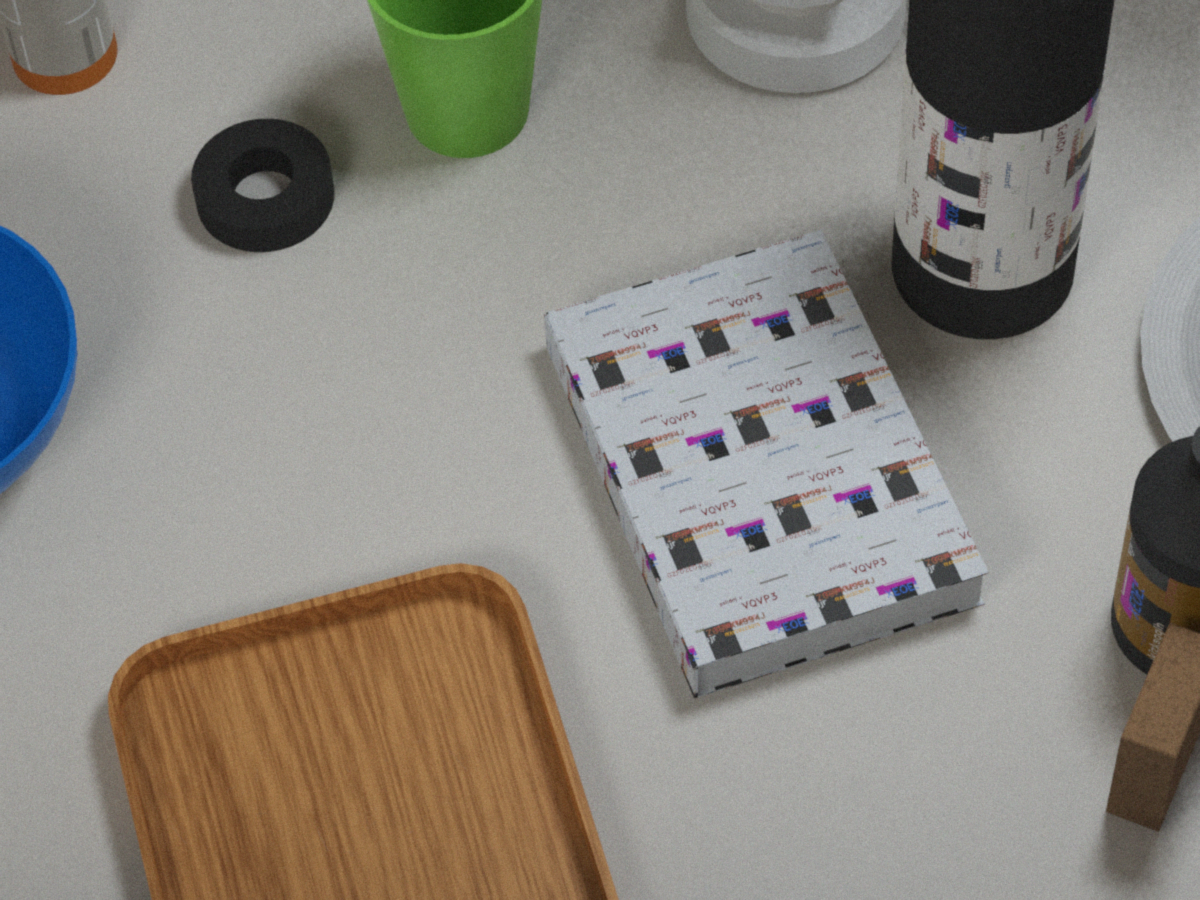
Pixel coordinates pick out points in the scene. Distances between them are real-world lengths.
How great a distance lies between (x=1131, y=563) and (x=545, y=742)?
26.7cm

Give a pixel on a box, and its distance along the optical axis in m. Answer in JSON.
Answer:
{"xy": [1159, 733], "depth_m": 1.397}

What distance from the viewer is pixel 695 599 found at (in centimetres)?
148.6

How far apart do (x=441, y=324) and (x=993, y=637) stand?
308 millimetres

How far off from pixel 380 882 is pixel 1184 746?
0.346m

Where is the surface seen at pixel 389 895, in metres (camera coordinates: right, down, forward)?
(-0.090, 0.191, 1.439)

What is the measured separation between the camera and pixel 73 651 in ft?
4.968

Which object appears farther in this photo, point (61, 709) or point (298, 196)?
point (298, 196)

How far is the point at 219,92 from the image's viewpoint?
1691 mm

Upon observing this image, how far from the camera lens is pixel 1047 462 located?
5.097ft

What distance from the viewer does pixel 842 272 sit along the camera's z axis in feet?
5.305

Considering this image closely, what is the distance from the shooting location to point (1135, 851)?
4.734 ft

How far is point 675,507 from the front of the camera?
151.3cm

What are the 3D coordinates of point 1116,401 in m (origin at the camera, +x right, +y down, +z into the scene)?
(0.241, -0.023, 1.571)

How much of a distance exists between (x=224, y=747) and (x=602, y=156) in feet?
1.211

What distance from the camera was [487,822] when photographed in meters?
1.457

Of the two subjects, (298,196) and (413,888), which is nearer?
(413,888)
